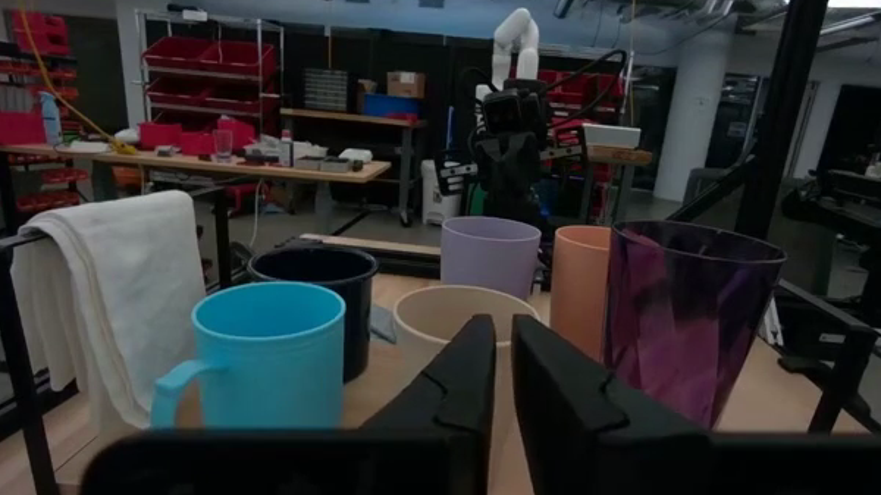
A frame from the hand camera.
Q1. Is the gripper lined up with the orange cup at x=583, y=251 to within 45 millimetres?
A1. No.

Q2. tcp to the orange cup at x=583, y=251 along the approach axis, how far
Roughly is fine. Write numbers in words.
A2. Two hundred thirty-five millimetres.

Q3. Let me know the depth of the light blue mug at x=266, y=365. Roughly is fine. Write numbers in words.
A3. Two hundred fifty-six millimetres.

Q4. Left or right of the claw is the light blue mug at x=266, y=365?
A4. Left.

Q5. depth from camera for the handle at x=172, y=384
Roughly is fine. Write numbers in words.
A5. Two hundred twenty-nine millimetres.

